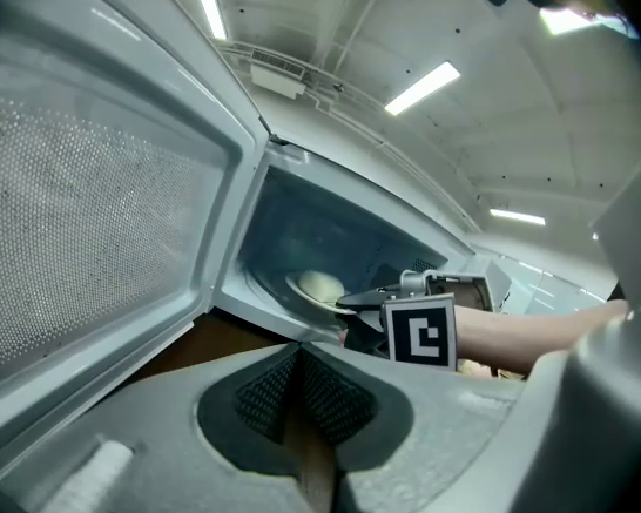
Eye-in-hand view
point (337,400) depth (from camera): 2.8 inches
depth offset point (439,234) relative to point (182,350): 2.9 inches
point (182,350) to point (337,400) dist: 7.5 inches
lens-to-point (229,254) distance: 8.0 inches
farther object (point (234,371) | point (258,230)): point (258,230)
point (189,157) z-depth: 3.8 inches
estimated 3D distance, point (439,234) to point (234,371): 10.9 inches
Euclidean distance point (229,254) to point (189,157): 5.1 inches
